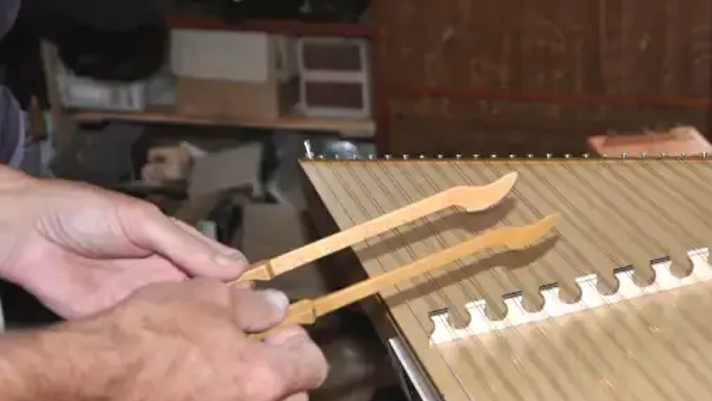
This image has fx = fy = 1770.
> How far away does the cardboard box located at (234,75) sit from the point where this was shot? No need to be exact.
4.1 meters
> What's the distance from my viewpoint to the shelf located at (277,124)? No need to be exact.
4.1 meters
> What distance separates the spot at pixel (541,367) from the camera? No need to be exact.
2.2 meters
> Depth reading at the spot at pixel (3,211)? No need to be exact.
2.4 meters
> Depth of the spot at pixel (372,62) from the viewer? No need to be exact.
4.0 meters
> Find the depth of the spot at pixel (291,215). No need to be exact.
4.0 meters
